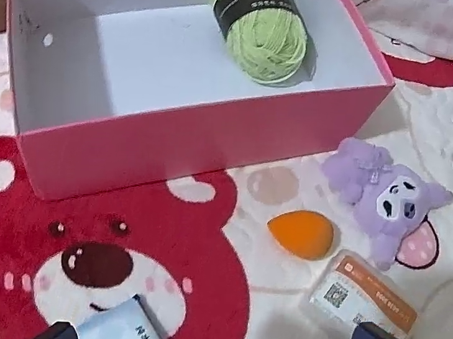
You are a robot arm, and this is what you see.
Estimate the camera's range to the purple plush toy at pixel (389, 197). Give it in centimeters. about 37.9cm
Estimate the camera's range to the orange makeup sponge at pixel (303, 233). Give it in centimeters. about 36.4cm
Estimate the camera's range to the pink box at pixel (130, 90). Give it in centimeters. about 41.5cm
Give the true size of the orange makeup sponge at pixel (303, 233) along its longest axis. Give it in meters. about 0.055m
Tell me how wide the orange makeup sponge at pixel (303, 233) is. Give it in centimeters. about 3.6cm
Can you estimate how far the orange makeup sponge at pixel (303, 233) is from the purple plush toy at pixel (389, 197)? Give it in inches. about 3.4in
